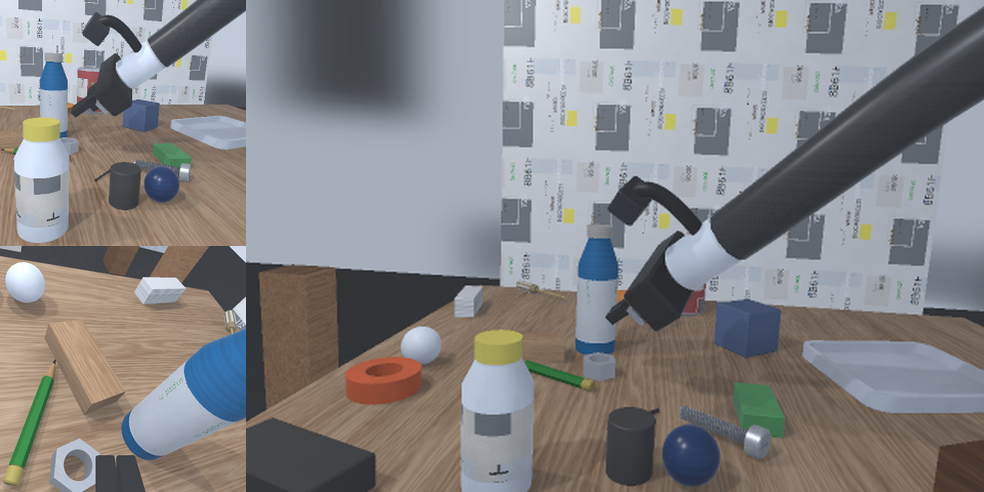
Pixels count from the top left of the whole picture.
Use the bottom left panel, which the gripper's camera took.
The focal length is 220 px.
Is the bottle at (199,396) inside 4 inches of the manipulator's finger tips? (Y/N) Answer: Y
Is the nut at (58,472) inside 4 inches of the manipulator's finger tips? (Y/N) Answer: Y
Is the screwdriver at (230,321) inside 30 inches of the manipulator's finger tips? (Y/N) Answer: Y
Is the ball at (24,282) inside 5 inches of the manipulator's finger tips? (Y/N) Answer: N
